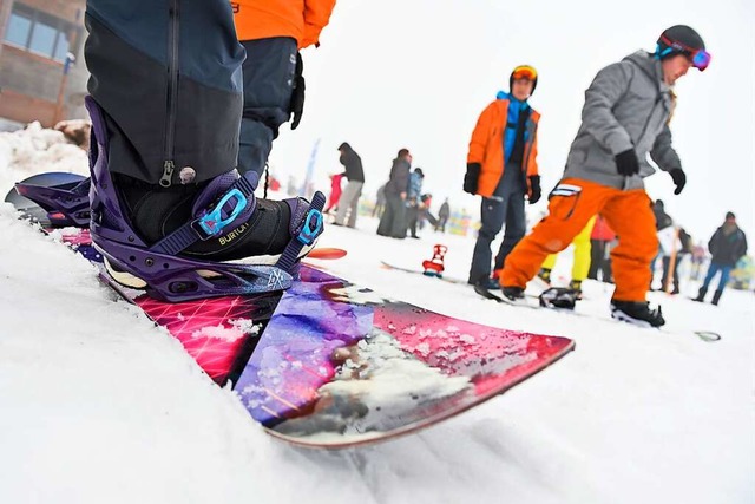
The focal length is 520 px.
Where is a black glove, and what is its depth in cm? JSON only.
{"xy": [297, 92], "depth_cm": 178.0}
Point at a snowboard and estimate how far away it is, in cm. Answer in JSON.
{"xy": [332, 353], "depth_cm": 82.5}
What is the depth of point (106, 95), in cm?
91.7
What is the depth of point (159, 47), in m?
0.906
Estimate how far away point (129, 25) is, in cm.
89.7
